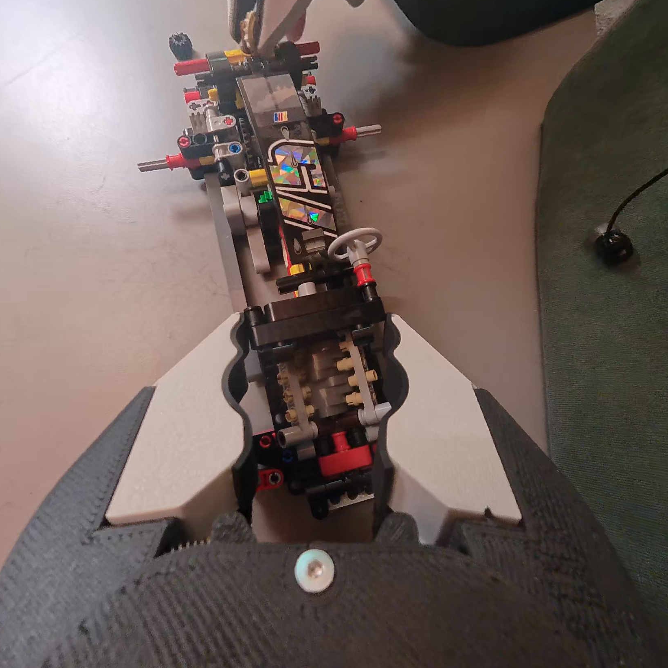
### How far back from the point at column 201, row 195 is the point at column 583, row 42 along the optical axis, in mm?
63 mm

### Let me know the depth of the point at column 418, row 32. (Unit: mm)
238 mm

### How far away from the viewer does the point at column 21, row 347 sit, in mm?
158 mm

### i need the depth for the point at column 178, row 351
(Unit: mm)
168 mm

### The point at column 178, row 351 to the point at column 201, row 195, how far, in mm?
93 mm

